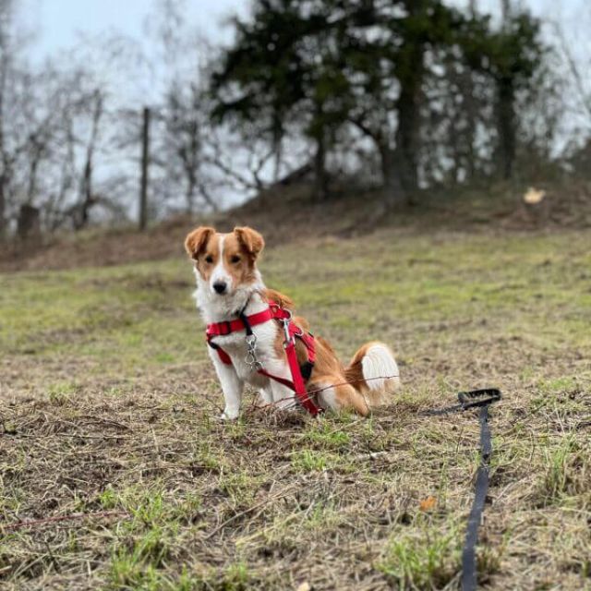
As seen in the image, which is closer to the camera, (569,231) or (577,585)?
(577,585)

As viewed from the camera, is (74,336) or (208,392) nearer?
(208,392)

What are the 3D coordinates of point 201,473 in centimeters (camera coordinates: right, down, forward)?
(-50, 95, 363)

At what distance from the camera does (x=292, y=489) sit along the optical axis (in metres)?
3.34

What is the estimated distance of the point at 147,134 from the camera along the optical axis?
30266 millimetres

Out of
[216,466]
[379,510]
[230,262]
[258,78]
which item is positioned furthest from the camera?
[258,78]

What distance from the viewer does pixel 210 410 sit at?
4.95 metres

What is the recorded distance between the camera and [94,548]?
2.94 m

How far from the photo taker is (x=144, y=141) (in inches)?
1187

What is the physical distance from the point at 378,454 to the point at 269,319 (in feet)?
4.26

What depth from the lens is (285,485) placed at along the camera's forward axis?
134 inches

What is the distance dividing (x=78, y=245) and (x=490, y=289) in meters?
18.4

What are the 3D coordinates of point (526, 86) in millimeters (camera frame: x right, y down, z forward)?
(7949, -7187, 23281)

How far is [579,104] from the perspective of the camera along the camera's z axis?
888 inches

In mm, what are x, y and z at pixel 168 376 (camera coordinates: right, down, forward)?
(-1440, 916, 7684)

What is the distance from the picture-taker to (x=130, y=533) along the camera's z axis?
3.00m

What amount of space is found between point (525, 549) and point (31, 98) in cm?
3354

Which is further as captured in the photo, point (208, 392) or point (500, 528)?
point (208, 392)

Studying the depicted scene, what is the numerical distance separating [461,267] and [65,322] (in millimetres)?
9228

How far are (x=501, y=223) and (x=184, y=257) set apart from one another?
10.2m

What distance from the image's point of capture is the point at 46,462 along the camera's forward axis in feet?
12.2

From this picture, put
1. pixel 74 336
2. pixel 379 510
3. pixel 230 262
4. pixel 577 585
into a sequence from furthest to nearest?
pixel 74 336 > pixel 230 262 > pixel 379 510 > pixel 577 585

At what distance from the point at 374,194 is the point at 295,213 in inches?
121
